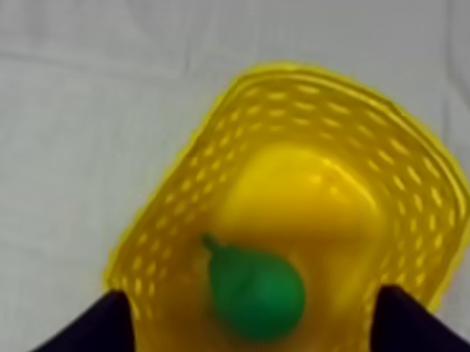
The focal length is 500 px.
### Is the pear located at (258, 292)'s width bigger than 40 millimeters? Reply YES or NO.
YES.

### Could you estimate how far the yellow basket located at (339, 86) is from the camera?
Roughly 30.1 centimeters.

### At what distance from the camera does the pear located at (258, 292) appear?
Roughly 33.0 centimeters.

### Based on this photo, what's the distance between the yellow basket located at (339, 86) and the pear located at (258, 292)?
Roughly 14.5 centimeters.

